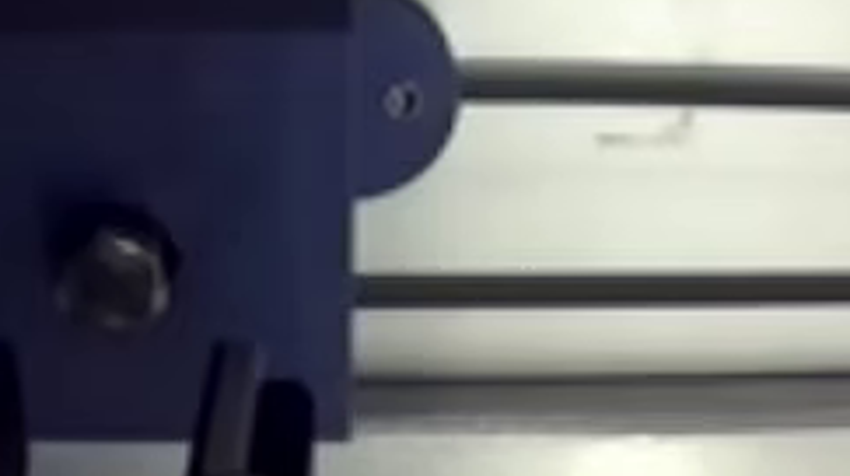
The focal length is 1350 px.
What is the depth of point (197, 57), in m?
0.192
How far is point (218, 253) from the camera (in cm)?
20.8
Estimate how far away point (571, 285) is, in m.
0.300
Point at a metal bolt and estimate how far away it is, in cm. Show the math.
Position in the image: (117, 267)
Edge pixels: (61, 278), (169, 278)
Size in the image = 169 − 61 = 108 px
Actual size ≈ 1.7 cm
Distance = focal length × actual size / size in the image = 1350 × 1.7 / 108 = 21.2 cm
